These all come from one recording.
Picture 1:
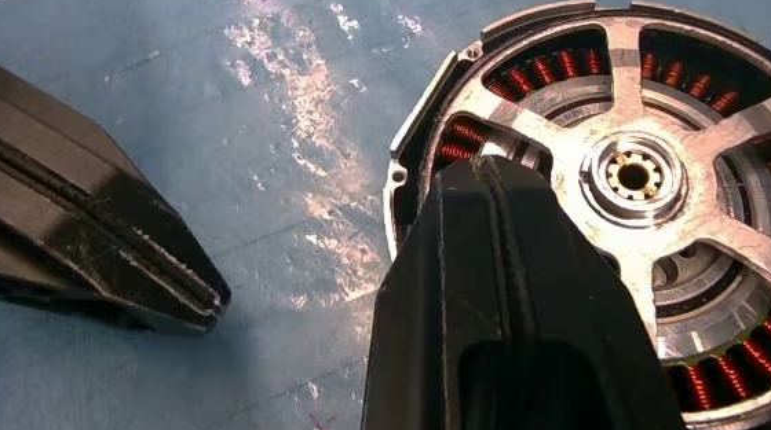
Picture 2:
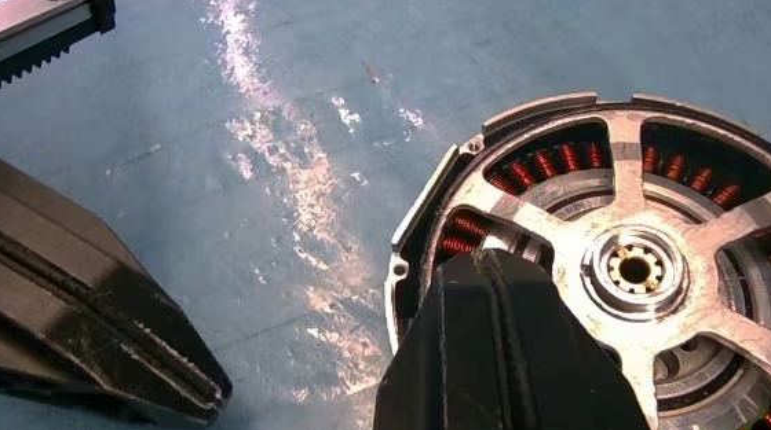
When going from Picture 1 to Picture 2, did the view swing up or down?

up

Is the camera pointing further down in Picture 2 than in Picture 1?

no

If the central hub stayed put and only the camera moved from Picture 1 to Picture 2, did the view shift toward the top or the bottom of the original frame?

the top

